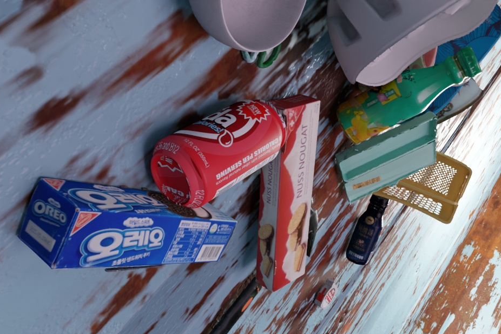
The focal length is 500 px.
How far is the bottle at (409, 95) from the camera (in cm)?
73.5
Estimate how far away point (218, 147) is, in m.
0.479
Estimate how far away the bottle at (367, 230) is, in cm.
108.3
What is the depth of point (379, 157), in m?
0.876
